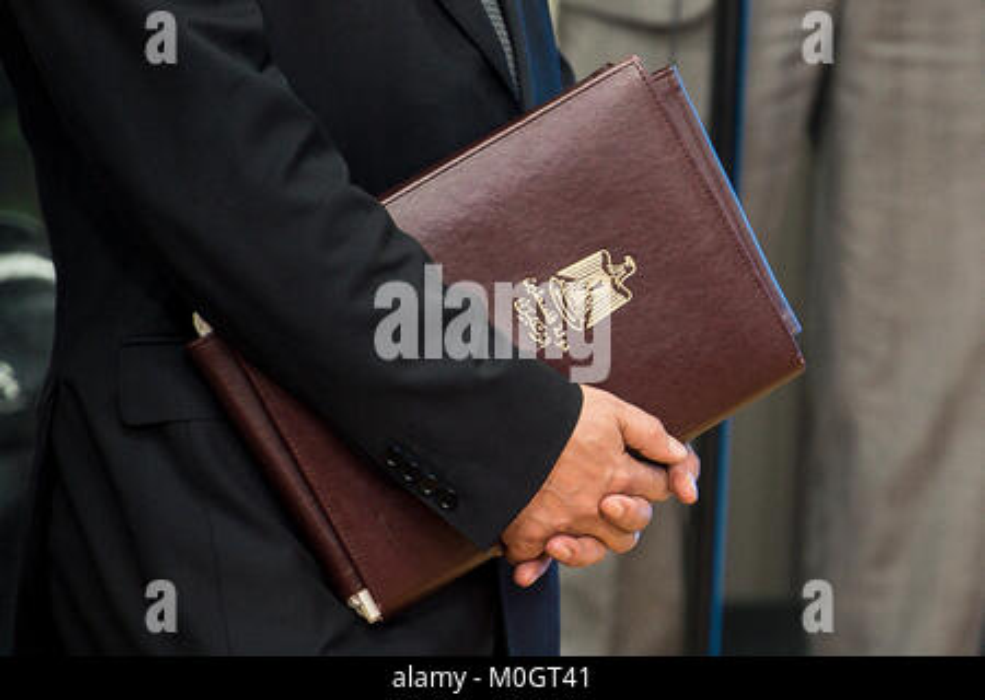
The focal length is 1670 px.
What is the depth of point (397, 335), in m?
1.02
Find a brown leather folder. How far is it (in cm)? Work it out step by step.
Position in the image: (585, 274)
Edge pixels: (296, 519), (716, 165)
Apparent size = √((716 - 296)² + (519 - 165)²) = 549 px
Real size ≈ 36.3 cm
Depth = focal length × real size / apparent size = 1670 × 36.3 / 549 = 110.4 cm
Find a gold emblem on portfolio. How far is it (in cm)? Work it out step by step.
Position in the image: (574, 298)
Edge pixels: (524, 324), (635, 263)
Apparent size = √((635 - 524)² + (324 - 263)²) = 127 px
Real size ≈ 8.4 cm
Depth = focal length × real size / apparent size = 1670 × 8.4 / 127 = 110.5 cm
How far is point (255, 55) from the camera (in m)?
1.03
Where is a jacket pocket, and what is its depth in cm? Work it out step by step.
Position in the image: (160, 383)
Edge pixels: (119, 355), (219, 418)
Apparent size = √((219 - 119)² + (418 - 355)²) = 118 px
Real size ≈ 7.7 cm
Depth = focal length × real size / apparent size = 1670 × 7.7 / 118 = 109.0 cm
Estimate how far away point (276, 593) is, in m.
1.07
